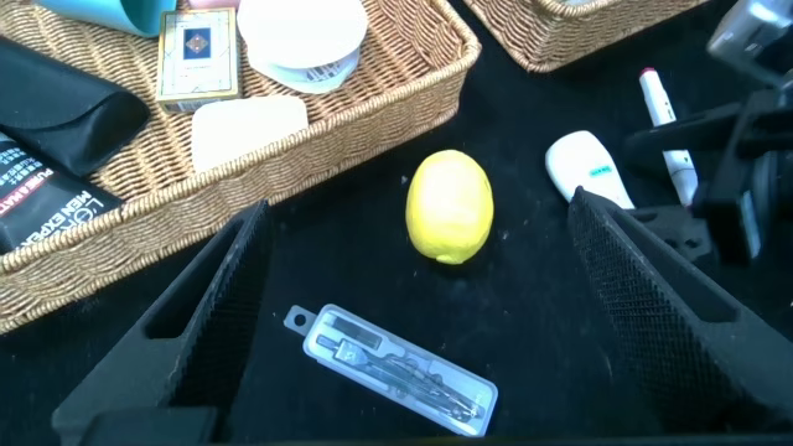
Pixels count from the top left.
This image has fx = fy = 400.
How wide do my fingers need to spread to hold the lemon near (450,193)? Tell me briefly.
Approximately 5.7cm.
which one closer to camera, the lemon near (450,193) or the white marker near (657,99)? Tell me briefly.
The lemon, by the look of it.
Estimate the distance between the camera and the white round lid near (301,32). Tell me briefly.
Depth: 32.3cm.
